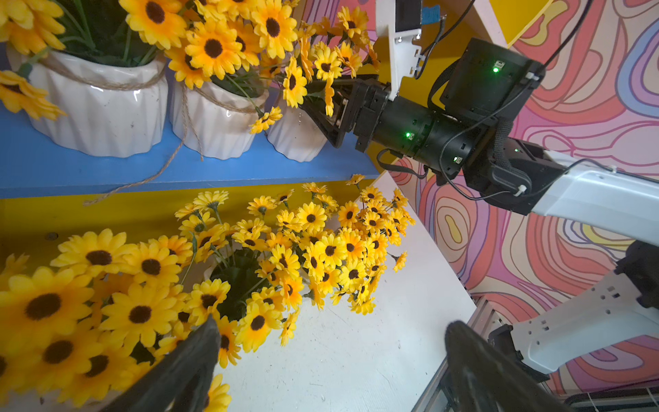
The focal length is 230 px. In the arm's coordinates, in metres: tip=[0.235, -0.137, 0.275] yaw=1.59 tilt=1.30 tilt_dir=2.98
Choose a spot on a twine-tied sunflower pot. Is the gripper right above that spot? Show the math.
Twine-tied sunflower pot: at (113, 100)
Spot straight below the gripper: (198, 402)
Error right in the image ≈ -0.151 m
Error up in the image ≈ 0.138 m
Image right, in the arm's axes = (cos(yaw), sin(yaw)) = (cos(1.59), sin(1.59)) = (-0.019, 1.000)
Image up, in the arm's axes = (-sin(yaw), cos(yaw)) = (-1.000, -0.019)
Move = error right * image right + error up * image up = -0.151 * (-0.019, 1.000) + 0.138 * (-1.000, -0.019) = (-0.135, -0.154) m
New position = tip + move = (0.235, -0.137) + (-0.135, -0.154) = (0.100, -0.291) m
Length of the move = sqrt((-0.135)^2 + (-0.154)^2) = 0.205 m
Lined up (within 0.02 m)? 0.205 >= 0.02, so no
